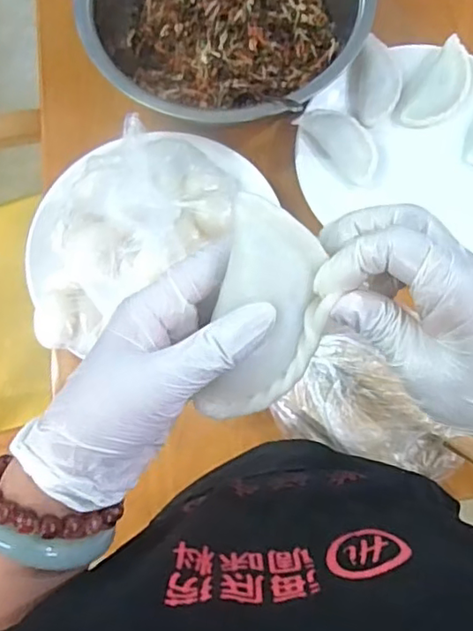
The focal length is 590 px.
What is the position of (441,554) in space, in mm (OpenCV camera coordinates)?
(90, 105, 259)

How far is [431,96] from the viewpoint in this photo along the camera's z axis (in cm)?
68.2

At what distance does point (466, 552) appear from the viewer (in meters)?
0.26

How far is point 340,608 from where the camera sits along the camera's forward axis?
0.809 ft

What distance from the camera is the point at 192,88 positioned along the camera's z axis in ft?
2.29

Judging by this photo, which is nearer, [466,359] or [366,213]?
[466,359]

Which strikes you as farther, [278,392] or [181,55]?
[181,55]

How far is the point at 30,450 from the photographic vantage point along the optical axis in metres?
0.27

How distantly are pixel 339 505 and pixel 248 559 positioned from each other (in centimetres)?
6.5

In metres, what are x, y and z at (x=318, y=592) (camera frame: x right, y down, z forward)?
(0.036, 0.122, 0.262)

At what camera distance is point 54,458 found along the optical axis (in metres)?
0.27

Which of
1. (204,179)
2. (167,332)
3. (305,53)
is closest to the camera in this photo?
(167,332)

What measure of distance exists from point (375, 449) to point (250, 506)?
0.779ft

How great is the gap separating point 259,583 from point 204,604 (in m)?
0.03

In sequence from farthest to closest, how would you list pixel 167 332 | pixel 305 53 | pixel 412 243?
pixel 305 53 → pixel 167 332 → pixel 412 243

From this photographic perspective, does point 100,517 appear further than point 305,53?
No

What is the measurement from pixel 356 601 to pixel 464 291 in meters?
0.14

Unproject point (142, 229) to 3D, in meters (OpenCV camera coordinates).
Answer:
(-0.094, -0.087, 0.590)

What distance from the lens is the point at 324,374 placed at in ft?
1.93

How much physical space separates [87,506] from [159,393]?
0.07 meters

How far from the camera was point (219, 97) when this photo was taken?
27.74 inches

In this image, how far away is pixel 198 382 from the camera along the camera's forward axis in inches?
10.37

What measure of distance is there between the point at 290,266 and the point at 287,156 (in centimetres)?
46.5
